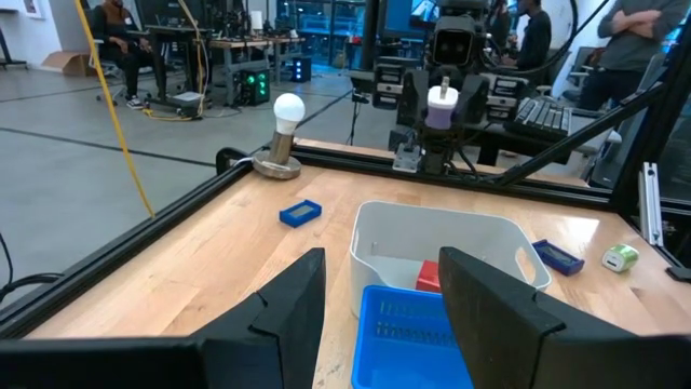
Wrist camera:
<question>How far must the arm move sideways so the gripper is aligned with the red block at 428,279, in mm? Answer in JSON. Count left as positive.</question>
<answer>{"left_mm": -81}</answer>
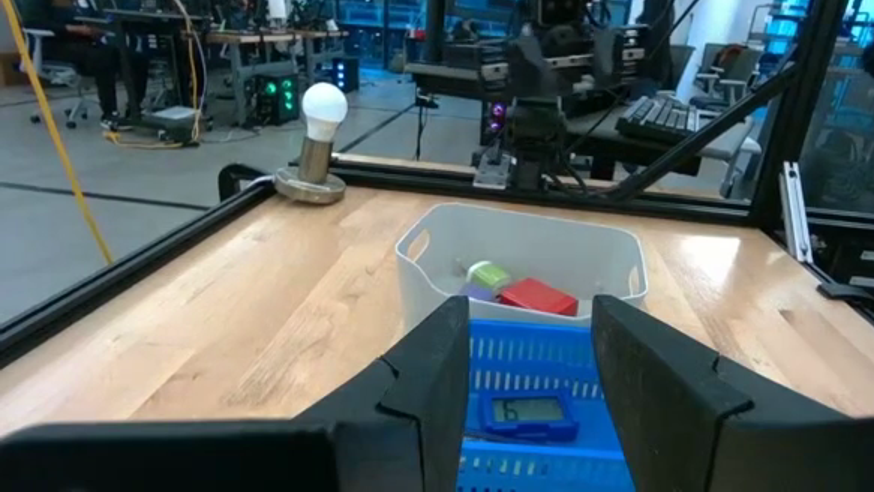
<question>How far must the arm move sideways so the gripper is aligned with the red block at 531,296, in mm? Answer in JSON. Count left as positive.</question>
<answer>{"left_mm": -31}</answer>
